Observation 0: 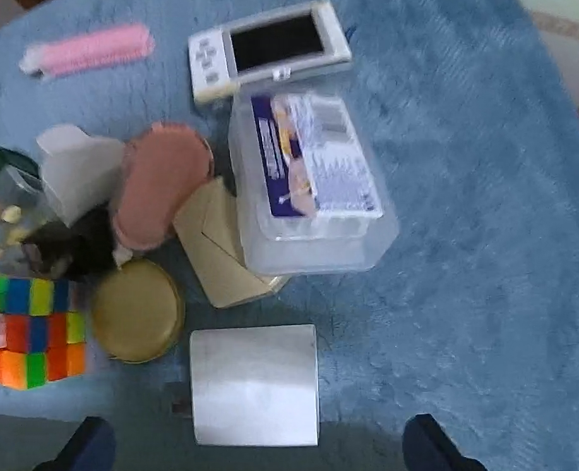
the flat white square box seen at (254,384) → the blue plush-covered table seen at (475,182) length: 6.0in
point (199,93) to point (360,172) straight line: 4.1in
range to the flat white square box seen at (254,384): 5.9in
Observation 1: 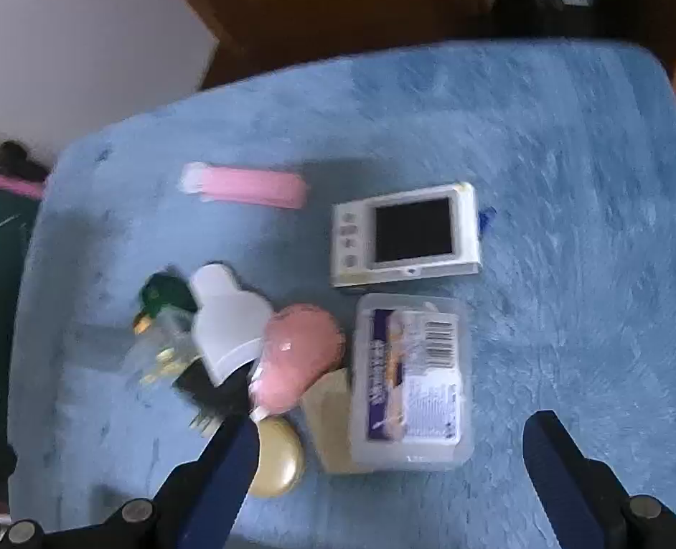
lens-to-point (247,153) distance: 13.6in
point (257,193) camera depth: 12.0in
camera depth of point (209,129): 14.7in
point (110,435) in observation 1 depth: 12.6in
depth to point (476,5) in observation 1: 42.5in
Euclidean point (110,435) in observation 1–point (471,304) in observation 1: 11.9in
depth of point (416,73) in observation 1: 12.2in
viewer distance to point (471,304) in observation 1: 9.7in
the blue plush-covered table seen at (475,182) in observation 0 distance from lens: 7.5in
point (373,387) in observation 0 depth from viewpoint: 6.8in
